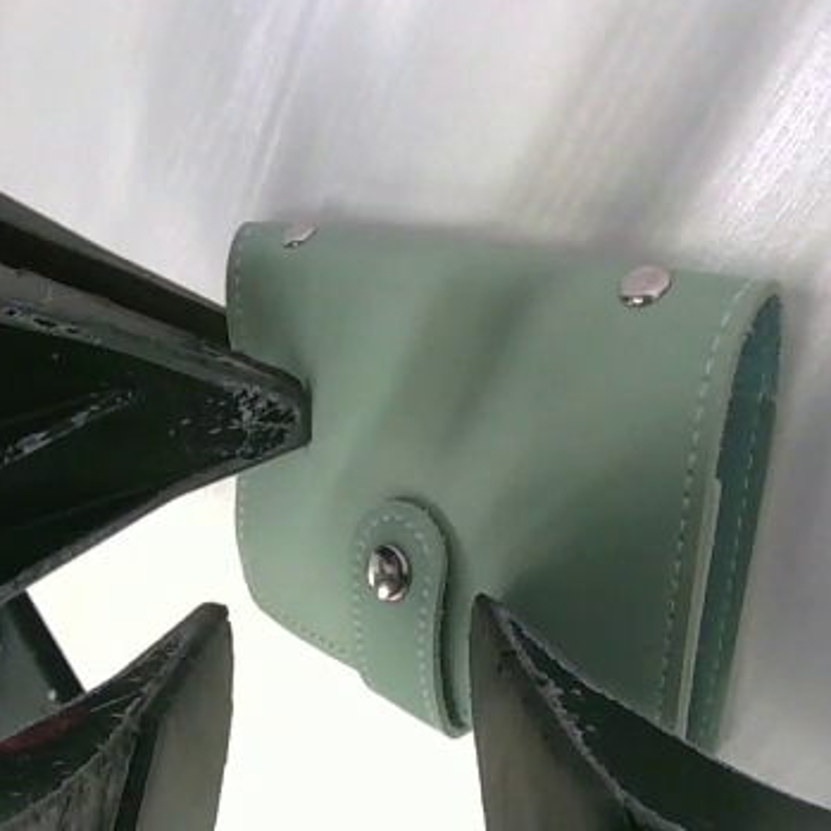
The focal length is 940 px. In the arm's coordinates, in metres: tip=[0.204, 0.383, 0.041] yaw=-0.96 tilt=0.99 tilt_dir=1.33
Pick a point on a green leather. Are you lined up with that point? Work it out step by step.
Green leather: pixel (553, 441)
Going straight down, the gripper lands at: (410, 604)
Gap right in the image ≈ 0.028 m
Gap up in the image ≈ 0.030 m
Image right, in the arm's axes = (cos(yaw), sin(yaw)) = (cos(-0.96), sin(-0.96)) = (0.574, -0.819)
Image up, in the arm's axes = (-sin(yaw), cos(yaw)) = (0.819, 0.574)
Move = gap right * image right + gap up * image up = 0.028 * (0.574, -0.819) + 0.030 * (0.819, 0.574) = (0.041, -0.006) m
Goal = tip + move = (0.204, 0.383) + (0.041, -0.006) = (0.245, 0.377) m
Distance to move = sqrt(0.041^2 + (-0.006)^2) = 0.041 m
Lined up (within 0.02 m)? 0.041 >= 0.02, so no
